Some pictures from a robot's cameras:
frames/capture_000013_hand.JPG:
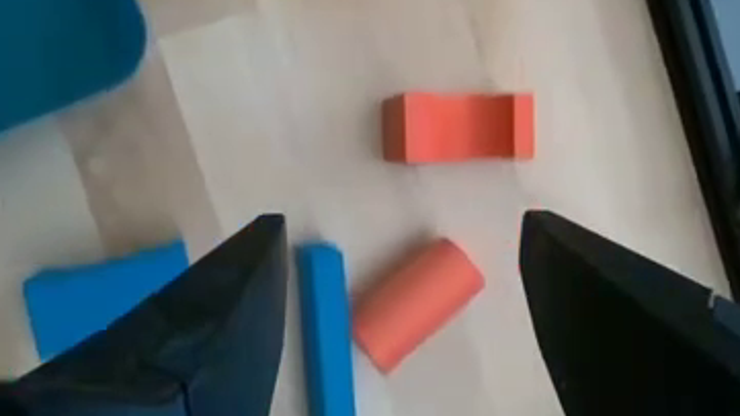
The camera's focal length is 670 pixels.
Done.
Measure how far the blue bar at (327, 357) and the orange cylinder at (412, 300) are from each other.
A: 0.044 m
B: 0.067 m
A
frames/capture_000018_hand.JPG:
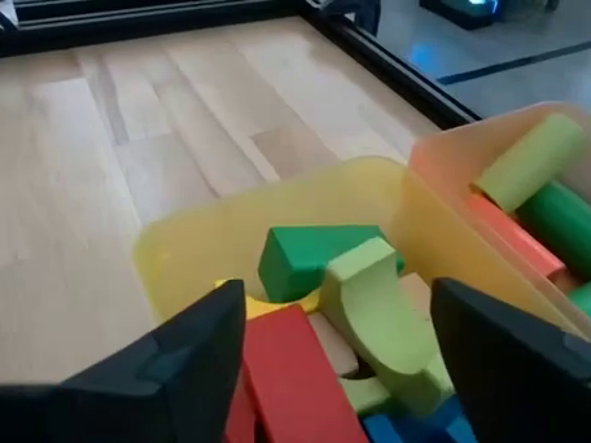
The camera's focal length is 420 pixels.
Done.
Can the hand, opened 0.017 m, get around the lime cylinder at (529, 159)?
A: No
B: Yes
A
